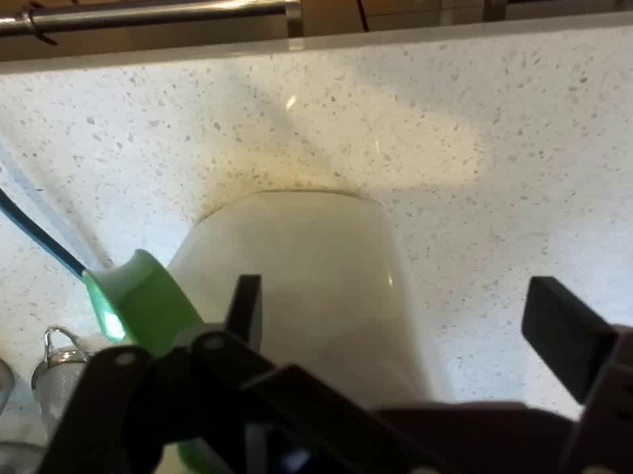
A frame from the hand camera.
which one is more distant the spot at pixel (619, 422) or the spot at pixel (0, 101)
the spot at pixel (0, 101)
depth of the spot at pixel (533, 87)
10.5 in
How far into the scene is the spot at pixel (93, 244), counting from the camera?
13.1 in
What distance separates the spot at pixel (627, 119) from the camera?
10.9 in
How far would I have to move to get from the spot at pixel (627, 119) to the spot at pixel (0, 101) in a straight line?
13.9 in
